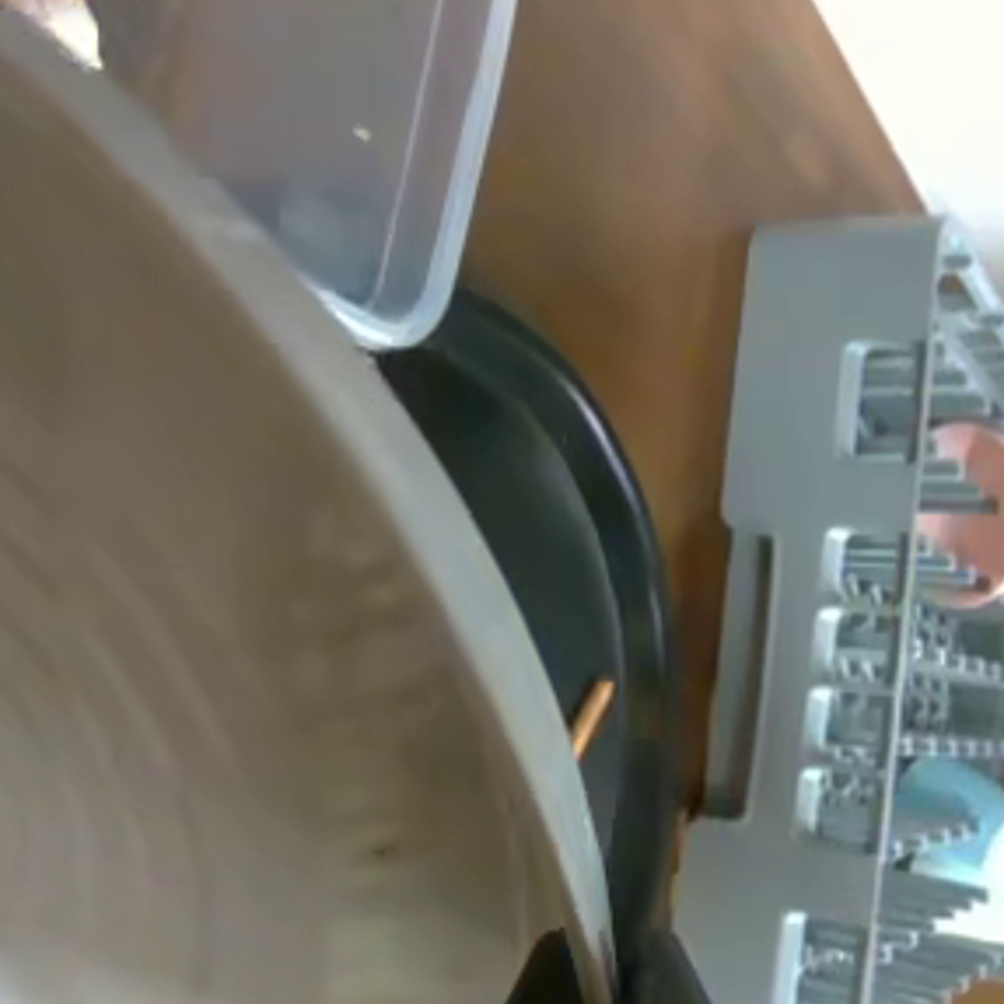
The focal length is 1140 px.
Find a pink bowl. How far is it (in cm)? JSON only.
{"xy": [1002, 512], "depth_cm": 74.0}
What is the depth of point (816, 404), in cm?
58.1
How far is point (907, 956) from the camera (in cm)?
78.8
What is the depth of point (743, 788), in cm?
58.1
